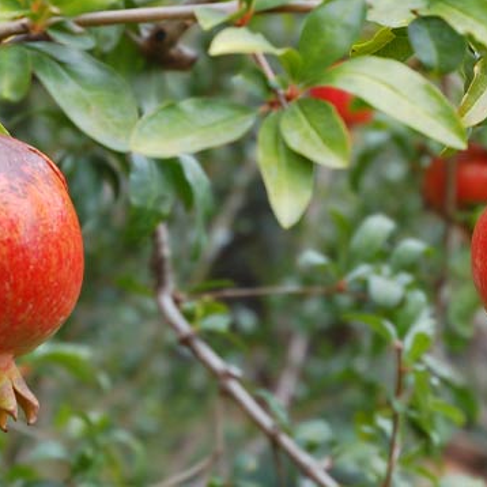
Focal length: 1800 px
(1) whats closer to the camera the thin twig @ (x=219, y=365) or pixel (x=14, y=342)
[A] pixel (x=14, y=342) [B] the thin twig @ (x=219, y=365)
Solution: A
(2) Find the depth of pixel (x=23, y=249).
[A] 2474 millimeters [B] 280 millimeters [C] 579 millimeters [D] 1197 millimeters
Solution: C
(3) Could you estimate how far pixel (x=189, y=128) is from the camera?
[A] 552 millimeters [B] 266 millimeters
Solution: A
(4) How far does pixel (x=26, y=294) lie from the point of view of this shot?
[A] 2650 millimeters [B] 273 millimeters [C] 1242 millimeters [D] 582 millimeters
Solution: D
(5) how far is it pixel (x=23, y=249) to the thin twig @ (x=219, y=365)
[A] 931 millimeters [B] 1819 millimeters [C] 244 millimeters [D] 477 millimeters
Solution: D
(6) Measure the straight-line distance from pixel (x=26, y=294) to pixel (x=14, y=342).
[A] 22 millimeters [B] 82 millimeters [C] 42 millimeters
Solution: A
